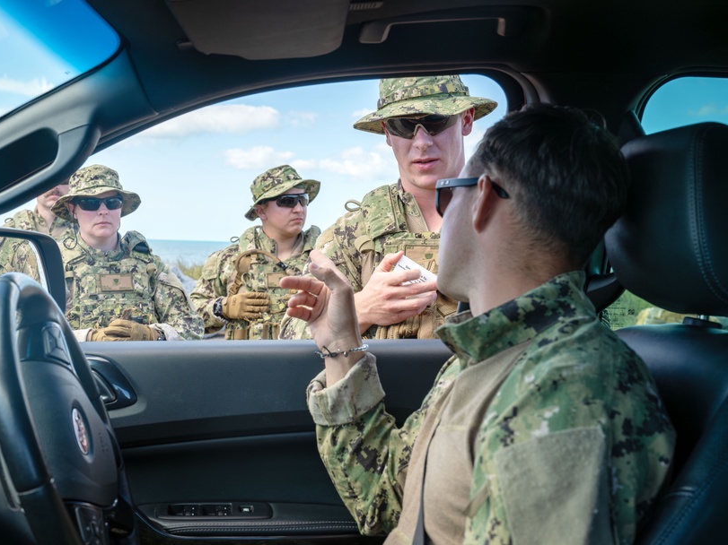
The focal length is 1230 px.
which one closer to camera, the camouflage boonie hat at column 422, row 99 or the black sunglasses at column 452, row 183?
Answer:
black sunglasses
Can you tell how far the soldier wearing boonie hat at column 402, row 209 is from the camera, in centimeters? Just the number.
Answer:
271
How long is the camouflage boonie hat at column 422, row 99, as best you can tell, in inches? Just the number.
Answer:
11
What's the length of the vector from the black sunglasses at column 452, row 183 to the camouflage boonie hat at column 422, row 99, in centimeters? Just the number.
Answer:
79
